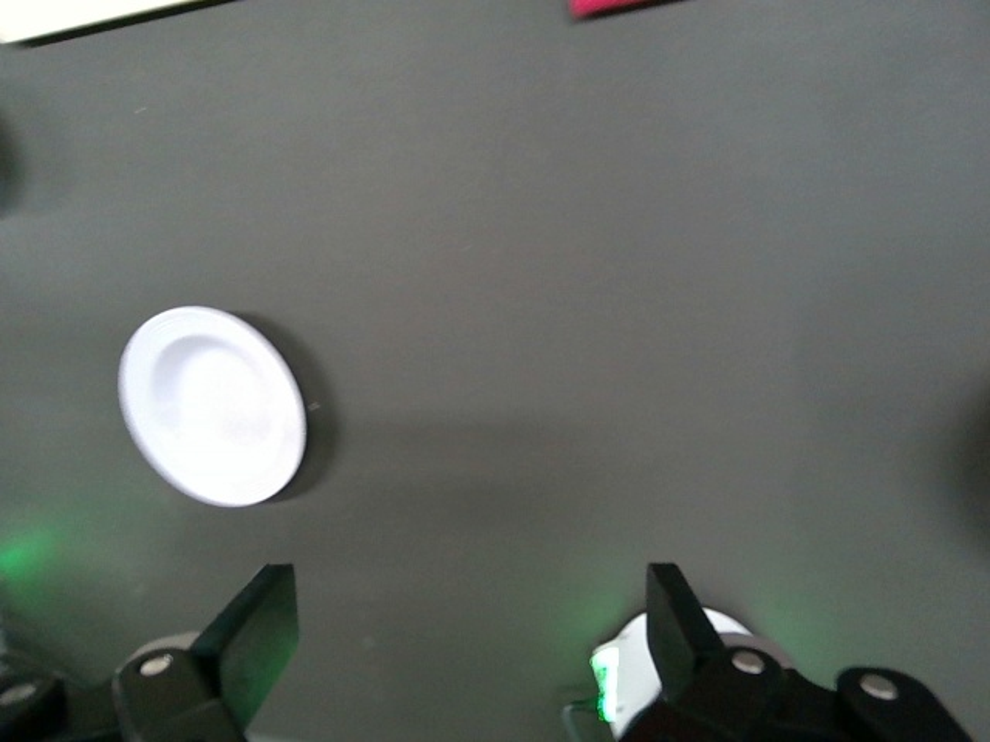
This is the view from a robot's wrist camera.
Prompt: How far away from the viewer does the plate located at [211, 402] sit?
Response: The plate located at [211, 402] sits about 26 in away.

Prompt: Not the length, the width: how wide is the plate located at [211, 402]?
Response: Best guess: 9 in.

